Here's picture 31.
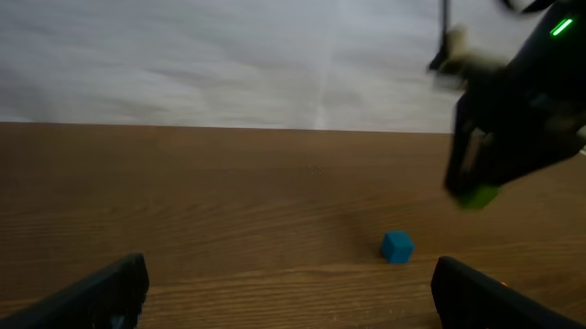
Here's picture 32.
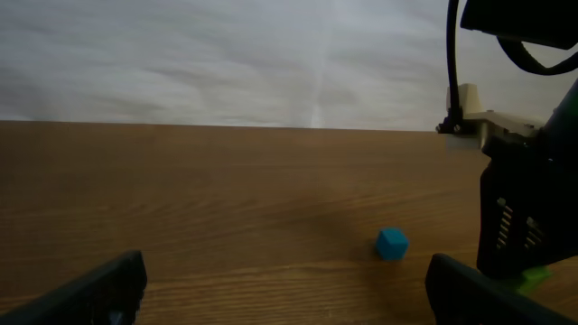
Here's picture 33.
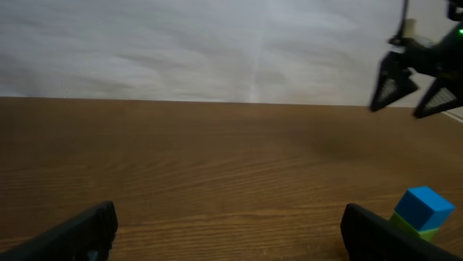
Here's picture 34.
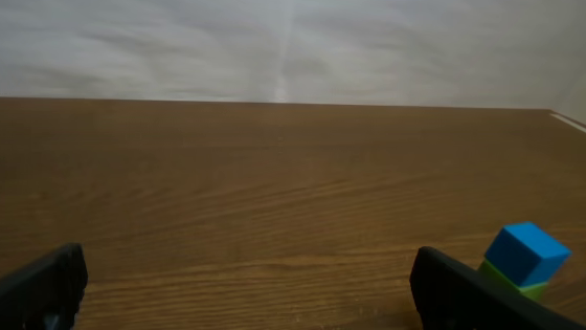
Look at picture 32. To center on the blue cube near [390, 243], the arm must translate right.
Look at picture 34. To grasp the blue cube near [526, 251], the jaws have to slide right.
